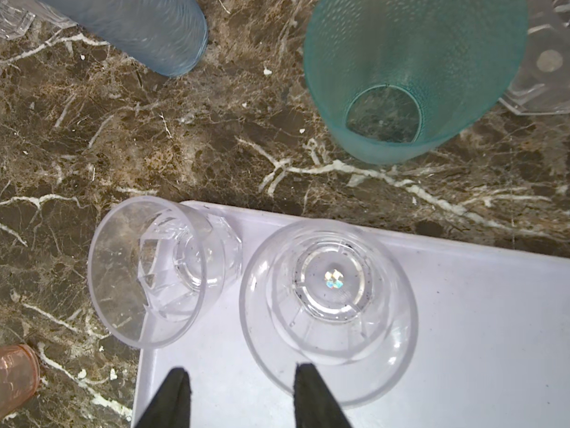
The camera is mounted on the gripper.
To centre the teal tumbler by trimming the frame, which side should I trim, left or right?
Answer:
left
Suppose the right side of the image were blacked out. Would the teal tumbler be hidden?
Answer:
yes
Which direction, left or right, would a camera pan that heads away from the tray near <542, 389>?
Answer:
left
